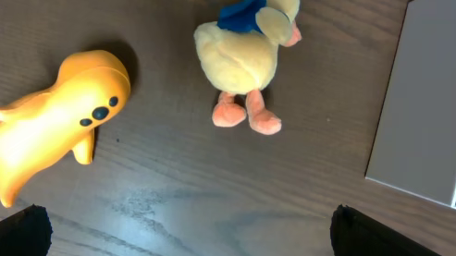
**Question:** Give the lateral move that would center the gripper on the plush duck at x=239, y=41. In centimeters, please. Use signs: + is right.
**Answer:** 4.2

**Question:** Is the orange toy found on the right side of the jaws from the camera's view? Yes or no?
**Answer:** No

**Question:** For the gripper to line up with the plush duck at x=239, y=41, what vertical move in the gripper frame is needed (centimeters)? Count down as positive.
**Answer:** -2.0

**Question:** How much further along its pointing direction must the tool tip go to reach the level of the plush duck at x=239, y=41 (centimeters)?
**Answer:** 17.4

